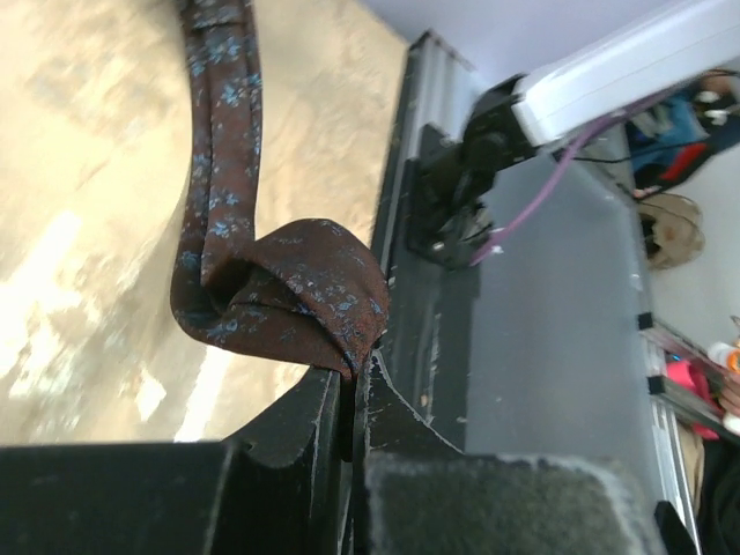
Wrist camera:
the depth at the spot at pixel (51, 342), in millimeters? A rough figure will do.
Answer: Roughly 268 mm.
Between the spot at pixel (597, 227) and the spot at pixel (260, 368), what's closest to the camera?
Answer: The nearer one is the spot at pixel (260, 368).
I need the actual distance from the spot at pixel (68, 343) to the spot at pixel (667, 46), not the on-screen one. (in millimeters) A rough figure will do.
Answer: roughly 471 mm
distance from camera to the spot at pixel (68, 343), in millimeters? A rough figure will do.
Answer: 273 mm from the camera.
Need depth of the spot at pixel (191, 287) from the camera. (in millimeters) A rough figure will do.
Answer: The spot at pixel (191, 287) sits about 311 mm away.
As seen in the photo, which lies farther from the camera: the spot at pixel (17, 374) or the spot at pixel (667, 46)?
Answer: The spot at pixel (667, 46) is further away.
